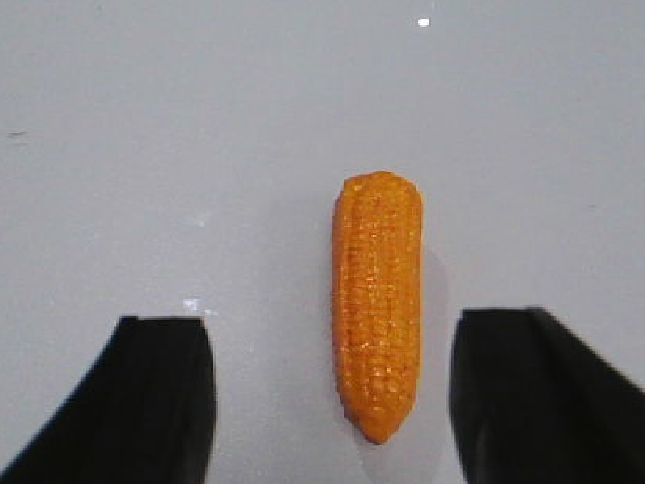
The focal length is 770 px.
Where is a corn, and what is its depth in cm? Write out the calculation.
Pixel: (376, 216)
Endpoints: (374, 442), (377, 173)
Size in pixels = sqrt((377 - 374)**2 + (442 - 173)**2) = 269 px
Actual size ~ 13.0 cm
Distance = focal length * actual size / size in pixels = 770 * 13.0 / 269 = 37.2 cm
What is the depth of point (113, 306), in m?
0.397
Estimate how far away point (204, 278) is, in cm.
40.7
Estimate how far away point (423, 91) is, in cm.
49.6
